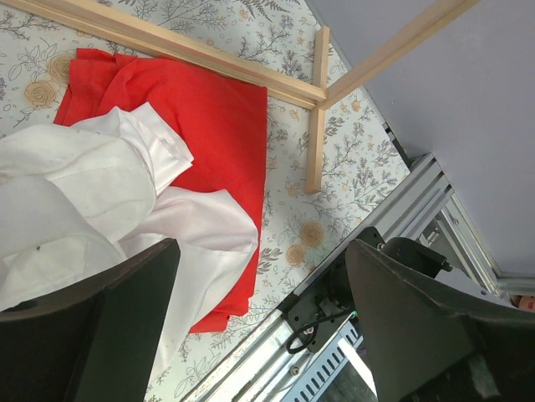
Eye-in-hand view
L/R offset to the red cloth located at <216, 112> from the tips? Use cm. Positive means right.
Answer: -6
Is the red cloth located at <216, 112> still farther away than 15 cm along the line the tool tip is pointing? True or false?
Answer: True
